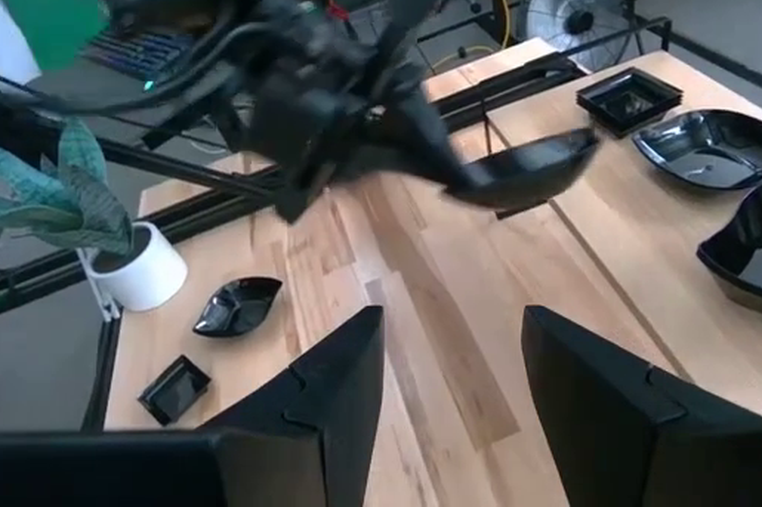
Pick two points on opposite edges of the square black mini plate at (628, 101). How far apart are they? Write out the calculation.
Actual span ≈ 6.5 cm
Edges: (593, 117), (665, 83)
Span in the image = √((665 - 593)² + (117 - 83)²) = 80 px
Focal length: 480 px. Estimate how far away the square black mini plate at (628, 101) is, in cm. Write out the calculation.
Depth = focal length · actual span / span in the image = 480 · 6.5 / 80 = 39.0 cm
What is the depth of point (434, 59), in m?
2.705
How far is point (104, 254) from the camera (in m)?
0.616
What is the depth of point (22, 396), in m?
0.594
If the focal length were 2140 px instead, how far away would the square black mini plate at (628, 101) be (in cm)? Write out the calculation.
Depth = focal length · actual span / span in the image = 2140 · 6.5 / 80 = 173.9 cm
